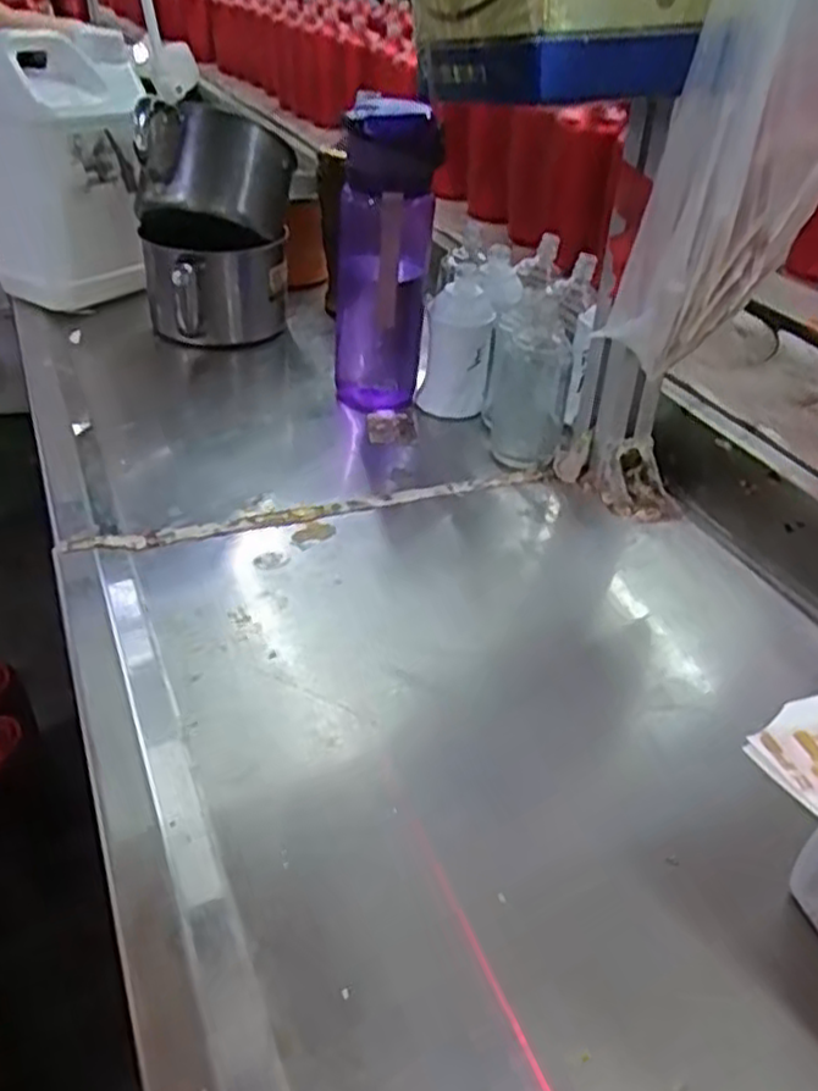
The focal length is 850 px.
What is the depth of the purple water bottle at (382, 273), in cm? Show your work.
Edges: (394, 98), (381, 411)
Actual span ≈ 25.0 cm
Span in the image = √((394 − 381)² + (411 − 98)²) = 313 px
Depth = focal length × actual span / span in the image = 850 × 25.0 / 313 = 67.9 cm
